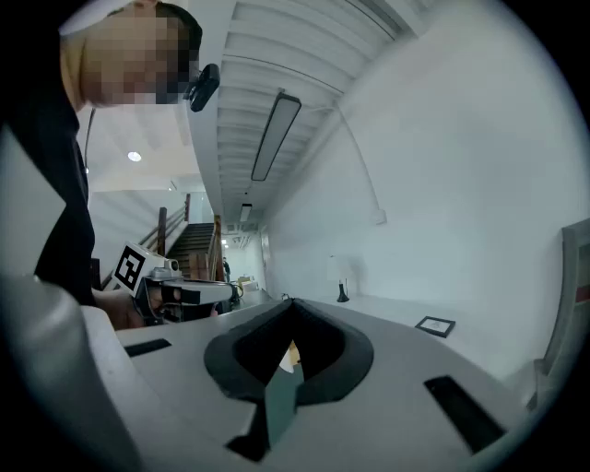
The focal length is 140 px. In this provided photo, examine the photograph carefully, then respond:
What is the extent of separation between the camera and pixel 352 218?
112.4 centimetres

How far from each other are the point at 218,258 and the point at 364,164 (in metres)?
3.31

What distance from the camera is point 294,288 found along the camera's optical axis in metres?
2.32

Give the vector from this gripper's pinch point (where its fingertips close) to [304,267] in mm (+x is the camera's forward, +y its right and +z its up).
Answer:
(1841, 151, -452)

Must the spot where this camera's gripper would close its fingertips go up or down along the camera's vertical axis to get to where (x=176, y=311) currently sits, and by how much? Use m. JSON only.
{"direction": "down", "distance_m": 0.079}

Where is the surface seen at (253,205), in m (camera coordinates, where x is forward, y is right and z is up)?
(3.460, -1.073, 0.712)

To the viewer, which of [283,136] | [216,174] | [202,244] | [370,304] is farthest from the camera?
[202,244]

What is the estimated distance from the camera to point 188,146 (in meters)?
2.51

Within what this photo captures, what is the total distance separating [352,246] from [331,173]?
753mm

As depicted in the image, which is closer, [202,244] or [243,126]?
[243,126]

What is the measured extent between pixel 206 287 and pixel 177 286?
0.157 feet

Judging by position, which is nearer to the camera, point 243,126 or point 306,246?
point 243,126

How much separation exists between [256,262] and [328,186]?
150.81 inches

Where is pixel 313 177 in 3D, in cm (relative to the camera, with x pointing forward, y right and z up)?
(160.6, 23.4, 67.0)

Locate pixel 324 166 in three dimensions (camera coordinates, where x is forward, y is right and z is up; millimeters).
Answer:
(1416, 322, 726)

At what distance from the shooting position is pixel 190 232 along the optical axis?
3.69 m

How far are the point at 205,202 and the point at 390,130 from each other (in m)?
5.59

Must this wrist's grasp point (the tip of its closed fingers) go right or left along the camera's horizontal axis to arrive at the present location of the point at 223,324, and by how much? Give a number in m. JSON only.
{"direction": "left", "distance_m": 0.029}

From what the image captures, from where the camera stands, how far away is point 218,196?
2.44m

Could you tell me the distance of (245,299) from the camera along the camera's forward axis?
3.81 metres

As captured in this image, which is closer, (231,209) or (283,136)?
(283,136)

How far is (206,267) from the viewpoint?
1158 millimetres

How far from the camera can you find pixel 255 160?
1.43 meters

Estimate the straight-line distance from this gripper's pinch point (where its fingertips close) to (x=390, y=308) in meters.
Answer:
0.92

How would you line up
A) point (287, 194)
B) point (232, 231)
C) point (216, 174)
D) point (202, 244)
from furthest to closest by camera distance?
point (232, 231) > point (202, 244) > point (287, 194) > point (216, 174)

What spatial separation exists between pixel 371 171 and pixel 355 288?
975 millimetres

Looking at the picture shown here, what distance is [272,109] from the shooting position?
84.9 centimetres
